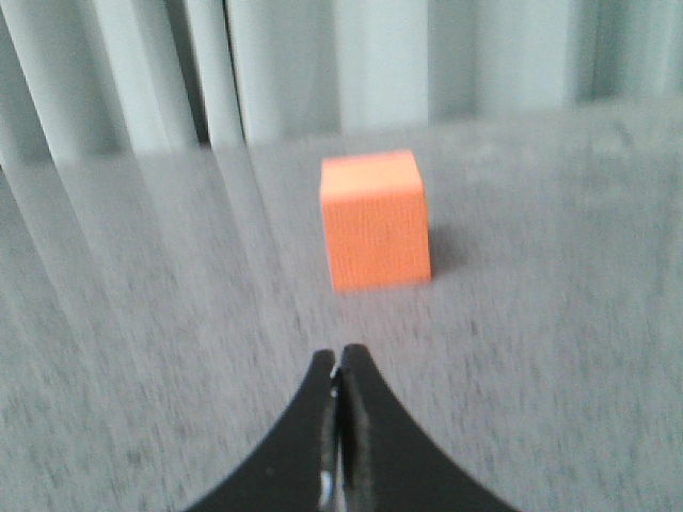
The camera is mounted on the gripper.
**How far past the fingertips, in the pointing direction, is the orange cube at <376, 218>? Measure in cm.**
18.5 cm

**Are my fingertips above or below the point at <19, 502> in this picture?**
above

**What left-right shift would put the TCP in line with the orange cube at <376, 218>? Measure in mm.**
right: 17 mm

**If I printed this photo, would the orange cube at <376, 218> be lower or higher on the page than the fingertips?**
higher

